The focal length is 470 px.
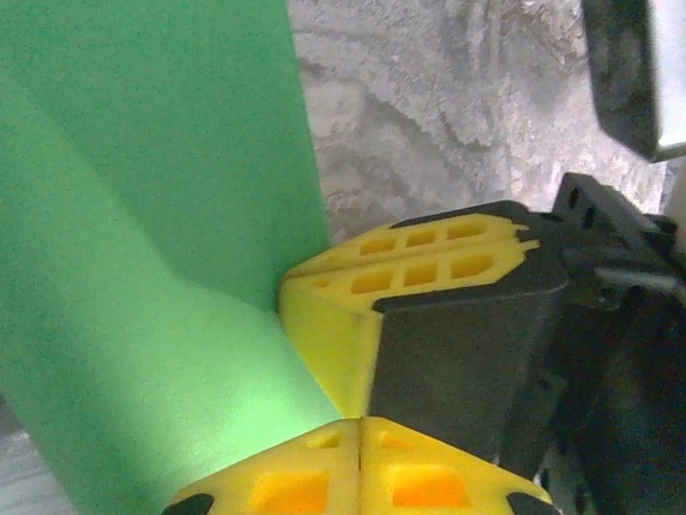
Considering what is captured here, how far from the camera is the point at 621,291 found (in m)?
0.092

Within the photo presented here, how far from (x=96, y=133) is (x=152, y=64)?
0.019 metres

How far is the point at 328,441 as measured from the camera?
8.0 cm

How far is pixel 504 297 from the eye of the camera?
90mm

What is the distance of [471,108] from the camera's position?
0.185 m

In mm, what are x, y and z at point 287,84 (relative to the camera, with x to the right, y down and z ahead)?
(-14, -44, 121)

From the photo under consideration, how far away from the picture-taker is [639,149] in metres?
0.096

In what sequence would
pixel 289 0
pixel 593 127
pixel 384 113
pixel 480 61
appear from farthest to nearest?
pixel 593 127
pixel 480 61
pixel 384 113
pixel 289 0

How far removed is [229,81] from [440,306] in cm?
7.0

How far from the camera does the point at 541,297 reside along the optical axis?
0.291 ft

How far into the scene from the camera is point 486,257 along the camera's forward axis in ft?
0.353

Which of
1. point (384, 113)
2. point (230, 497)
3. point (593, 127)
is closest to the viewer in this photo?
point (230, 497)

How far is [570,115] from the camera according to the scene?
0.841ft

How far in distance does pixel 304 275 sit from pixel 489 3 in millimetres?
133

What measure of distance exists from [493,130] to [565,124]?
0.265 ft

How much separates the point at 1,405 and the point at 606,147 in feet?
1.124

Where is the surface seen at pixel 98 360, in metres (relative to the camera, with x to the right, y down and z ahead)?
(-0.052, 0.022, 0.100)

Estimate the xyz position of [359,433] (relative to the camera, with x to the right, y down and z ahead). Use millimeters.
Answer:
(3, 31, 81)

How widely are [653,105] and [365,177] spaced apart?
8.0 cm

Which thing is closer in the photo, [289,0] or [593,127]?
[289,0]

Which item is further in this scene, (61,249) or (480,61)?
(480,61)

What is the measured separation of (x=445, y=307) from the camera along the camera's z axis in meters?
0.093
